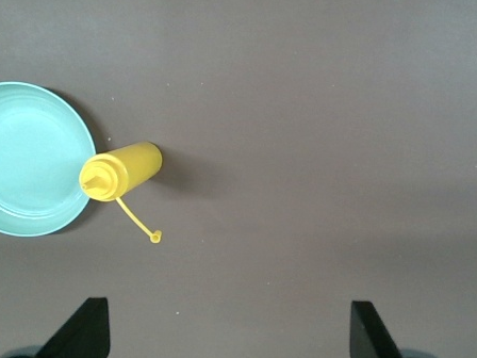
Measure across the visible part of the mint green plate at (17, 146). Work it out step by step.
Physical size ≈ 19.6 cm
Edges: (6, 233), (26, 84)
Apparent size = √((26 − 6)² + (233 − 84)²) = 150 px
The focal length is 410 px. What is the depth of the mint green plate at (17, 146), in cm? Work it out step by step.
Distance = focal length × physical size ÷ apparent size = 410 × 19.6 ÷ 150 = 53.6 cm
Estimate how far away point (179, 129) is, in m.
0.53
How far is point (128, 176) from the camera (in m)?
0.40
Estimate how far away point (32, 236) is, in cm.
53.1
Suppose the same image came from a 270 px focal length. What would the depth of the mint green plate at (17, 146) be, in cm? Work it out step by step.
Distance = focal length × physical size ÷ apparent size = 270 × 19.6 ÷ 150 = 35.3 cm
